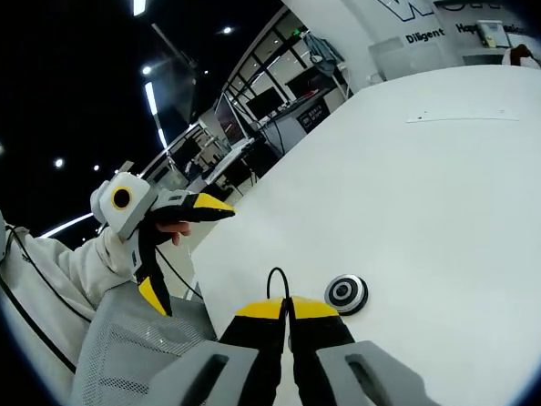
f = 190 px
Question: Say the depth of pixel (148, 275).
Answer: about 169 mm

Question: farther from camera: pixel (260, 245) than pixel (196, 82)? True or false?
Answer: false

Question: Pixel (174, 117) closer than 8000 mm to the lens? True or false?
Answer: true

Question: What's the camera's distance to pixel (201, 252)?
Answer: about 535 mm

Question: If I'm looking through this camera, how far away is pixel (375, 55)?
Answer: about 1489 mm

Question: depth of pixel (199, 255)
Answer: about 533 mm

